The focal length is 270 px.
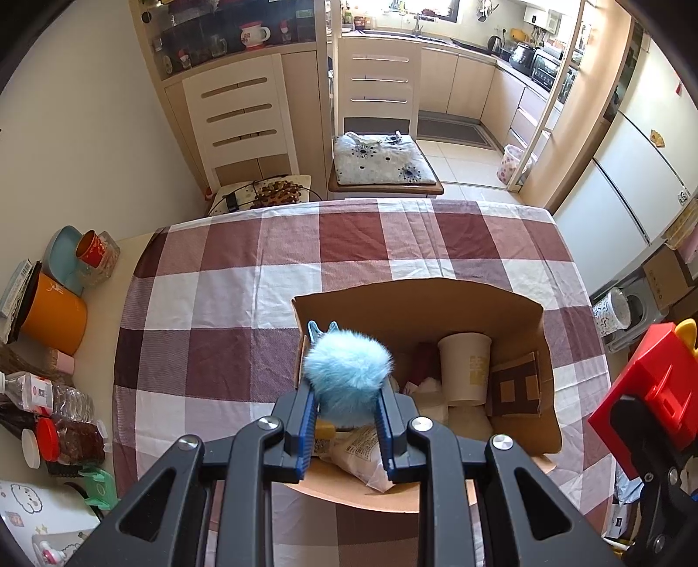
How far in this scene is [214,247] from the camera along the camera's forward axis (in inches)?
16.55

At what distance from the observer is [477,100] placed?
69.58 inches

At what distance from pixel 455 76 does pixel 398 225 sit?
2.282 metres

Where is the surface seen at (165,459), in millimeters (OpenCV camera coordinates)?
(-51, 46, 51)

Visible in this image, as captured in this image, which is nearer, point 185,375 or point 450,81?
point 185,375

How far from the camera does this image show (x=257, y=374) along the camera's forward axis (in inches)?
13.44

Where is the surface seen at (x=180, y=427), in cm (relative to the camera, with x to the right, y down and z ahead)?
(-23.7, 19.1, 29.7)

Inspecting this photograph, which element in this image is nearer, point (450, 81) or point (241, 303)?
point (241, 303)

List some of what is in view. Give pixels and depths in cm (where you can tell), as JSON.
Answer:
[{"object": "orange pot", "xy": [53, 314]}, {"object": "glass", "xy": [94, 253]}, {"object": "open brown cardboard box", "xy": [418, 296]}, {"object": "checked tablecloth", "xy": [227, 314], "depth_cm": 37.3}, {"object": "upright beige paper cup", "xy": [464, 370]}, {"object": "fluffy blue pom-pom", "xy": [347, 376], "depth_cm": 10.2}]

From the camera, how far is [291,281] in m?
0.399

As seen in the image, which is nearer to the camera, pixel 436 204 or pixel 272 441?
pixel 272 441

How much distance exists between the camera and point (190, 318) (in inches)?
14.33

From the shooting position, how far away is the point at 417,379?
31.4 cm

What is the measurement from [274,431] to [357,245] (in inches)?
14.99

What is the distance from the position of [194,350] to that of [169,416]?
0.363 ft

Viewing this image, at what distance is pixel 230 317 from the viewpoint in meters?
0.372

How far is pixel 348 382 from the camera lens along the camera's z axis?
10.1cm

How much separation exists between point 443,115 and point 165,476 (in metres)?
2.758
